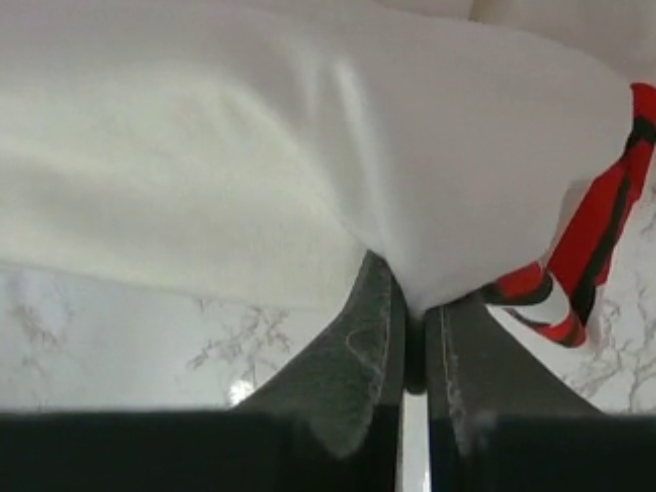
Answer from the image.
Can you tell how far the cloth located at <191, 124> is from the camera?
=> Around 14.2 centimetres.
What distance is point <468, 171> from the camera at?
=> Around 13.3 centimetres.
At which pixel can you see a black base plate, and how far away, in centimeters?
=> There isn't a black base plate in this view.
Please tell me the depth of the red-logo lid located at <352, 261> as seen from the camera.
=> I can't tell, because I don't see any red-logo lid.
